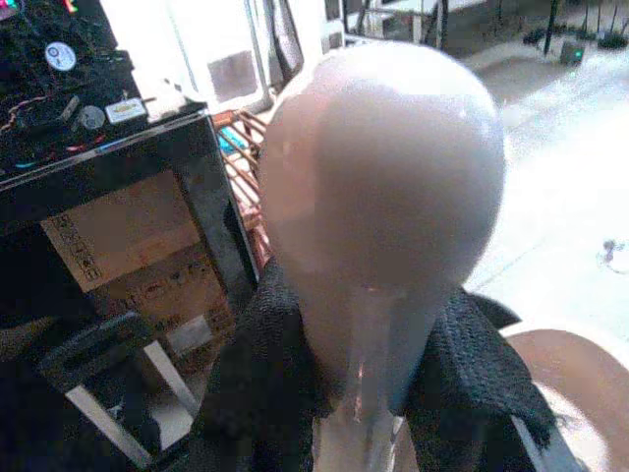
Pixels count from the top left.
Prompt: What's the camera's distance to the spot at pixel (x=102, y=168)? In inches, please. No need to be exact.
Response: about 21 in

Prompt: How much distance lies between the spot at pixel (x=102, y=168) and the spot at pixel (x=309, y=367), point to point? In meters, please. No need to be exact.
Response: about 0.55 m

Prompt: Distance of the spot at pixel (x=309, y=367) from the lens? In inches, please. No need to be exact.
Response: about 3 in

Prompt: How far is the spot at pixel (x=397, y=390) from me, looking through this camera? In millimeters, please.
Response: about 68 mm

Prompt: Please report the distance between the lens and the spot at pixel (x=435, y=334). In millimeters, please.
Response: about 66 mm

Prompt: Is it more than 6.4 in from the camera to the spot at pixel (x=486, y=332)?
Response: no

